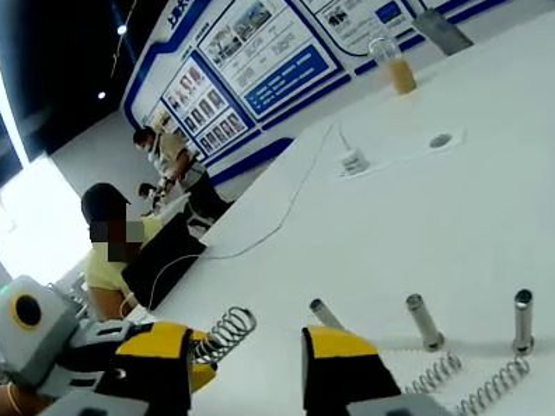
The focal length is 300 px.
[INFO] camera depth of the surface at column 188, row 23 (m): 2.50
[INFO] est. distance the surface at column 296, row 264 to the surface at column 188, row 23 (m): 3.01
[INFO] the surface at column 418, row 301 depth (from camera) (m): 0.17
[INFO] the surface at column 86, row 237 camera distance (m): 3.81
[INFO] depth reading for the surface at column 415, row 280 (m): 0.25
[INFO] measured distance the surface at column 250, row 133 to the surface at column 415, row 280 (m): 3.14
